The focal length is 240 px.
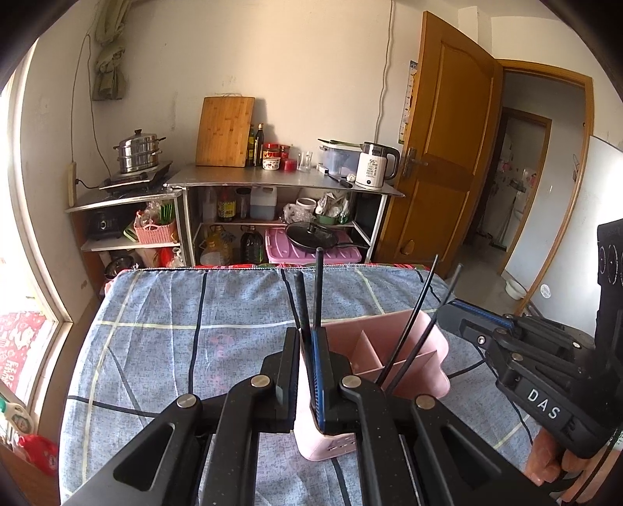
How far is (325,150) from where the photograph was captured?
124.8 cm

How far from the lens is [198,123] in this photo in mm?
1118

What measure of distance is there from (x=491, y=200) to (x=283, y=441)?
3664 millimetres

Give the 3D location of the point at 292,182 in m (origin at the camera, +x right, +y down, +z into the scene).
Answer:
(-0.078, -0.422, 1.068)

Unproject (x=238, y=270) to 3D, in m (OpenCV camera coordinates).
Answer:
(-0.144, -0.004, 0.478)

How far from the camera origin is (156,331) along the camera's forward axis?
0.326 m

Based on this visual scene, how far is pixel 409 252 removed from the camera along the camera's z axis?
1584 mm

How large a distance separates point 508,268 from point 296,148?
2.630 meters

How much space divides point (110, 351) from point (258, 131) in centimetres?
132.5

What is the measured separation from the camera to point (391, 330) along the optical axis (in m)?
0.243

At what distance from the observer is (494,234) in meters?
2.875

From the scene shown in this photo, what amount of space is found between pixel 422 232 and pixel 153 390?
166.9 centimetres

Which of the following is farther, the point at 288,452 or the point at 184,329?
the point at 184,329

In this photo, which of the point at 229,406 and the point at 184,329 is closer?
the point at 229,406

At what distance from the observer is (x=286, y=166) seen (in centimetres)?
128.9

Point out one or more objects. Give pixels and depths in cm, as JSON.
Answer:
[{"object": "cutting board", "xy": [224, 132], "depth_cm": 114.6}, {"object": "blue checked cloth", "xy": [175, 350], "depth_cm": 30.5}, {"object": "kettle", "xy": [376, 163], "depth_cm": 106.1}, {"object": "wooden door", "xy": [444, 136], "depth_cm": 110.2}, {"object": "pink divided utensil holder", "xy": [437, 360], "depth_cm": 21.7}, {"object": "steamer pot", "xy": [138, 151], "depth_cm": 85.7}]

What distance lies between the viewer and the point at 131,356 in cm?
27.2

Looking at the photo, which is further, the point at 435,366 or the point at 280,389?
the point at 435,366
